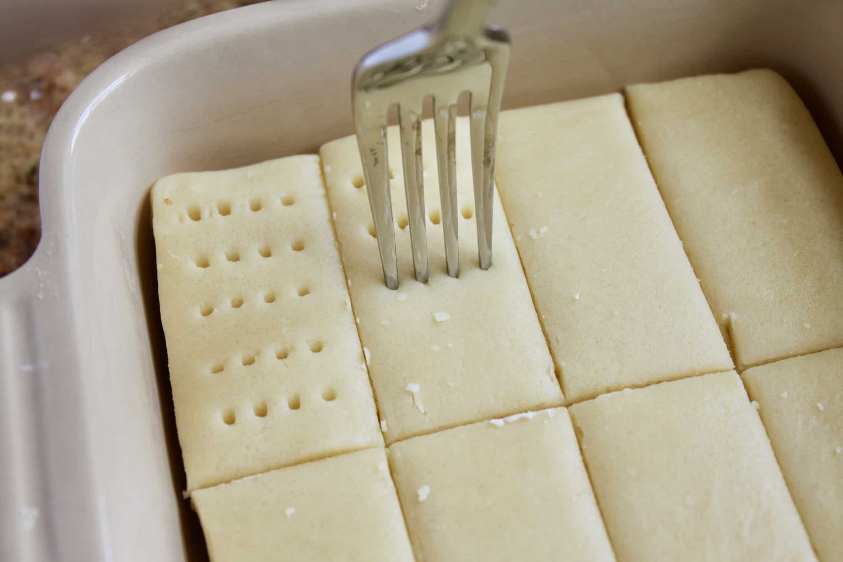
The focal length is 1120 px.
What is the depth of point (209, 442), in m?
0.206
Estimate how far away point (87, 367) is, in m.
0.192
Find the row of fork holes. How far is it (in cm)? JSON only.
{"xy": [265, 407], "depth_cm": 20.9}
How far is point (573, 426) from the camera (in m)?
0.209
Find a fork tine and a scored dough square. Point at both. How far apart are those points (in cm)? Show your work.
Fork tine: at (482, 175), depth ≈ 20.2 cm
Scored dough square: at (258, 320), depth ≈ 21.6 cm
Gap across the image ≈ 5.0 cm
Depth gap = 21.6 - 20.2 = 1.4 cm
Distance = √(gap across the image² + depth gap²) = √(5.0² + 1.4²) = 5.2 cm
